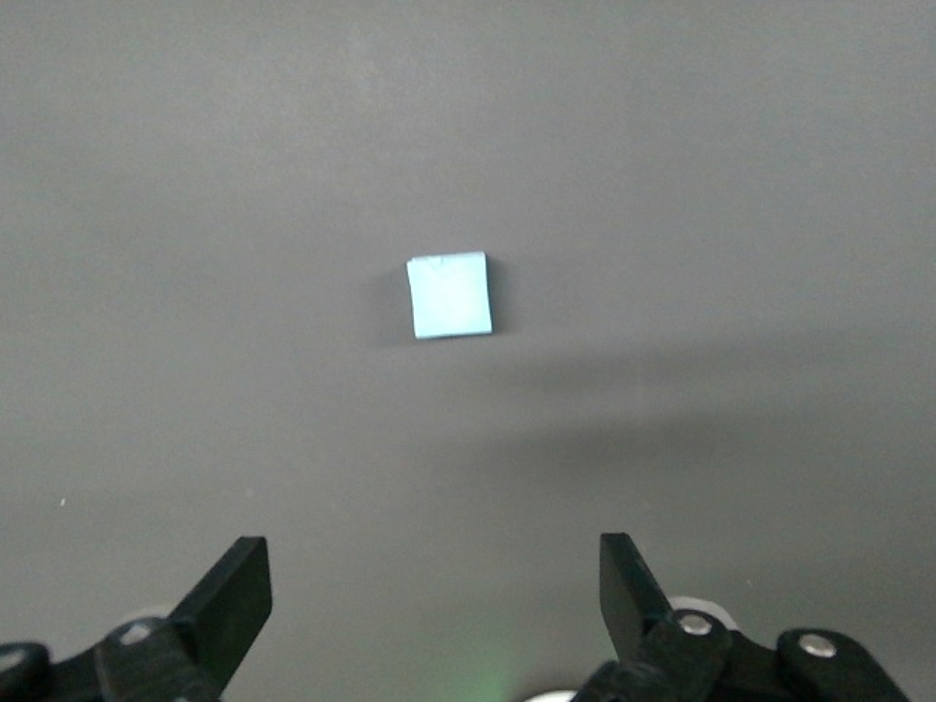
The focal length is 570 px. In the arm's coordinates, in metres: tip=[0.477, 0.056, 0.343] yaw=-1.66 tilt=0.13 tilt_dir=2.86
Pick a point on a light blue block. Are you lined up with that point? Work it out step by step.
Light blue block: at (446, 284)
Where the gripper would land: (470, 342)
Gap right in the image ≈ -0.015 m
Gap up in the image ≈ 0.057 m
Image right, in the arm's axes = (cos(yaw), sin(yaw)) = (cos(-1.66), sin(-1.66)) = (-0.089, -0.996)
Image up, in the arm's axes = (-sin(yaw), cos(yaw)) = (0.996, -0.089)
Move = gap right × image right + gap up × image up = -0.015 × (-0.089, -0.996) + 0.057 × (0.996, -0.089) = (0.058, 0.010) m
Goal = tip + move = (0.477, 0.056) + (0.058, 0.010) = (0.535, 0.066) m
Distance to move = √(0.058² + 0.010²) = 0.059 m
Lined up (within 0.02 m)? 0.059 ≥ 0.02, so no
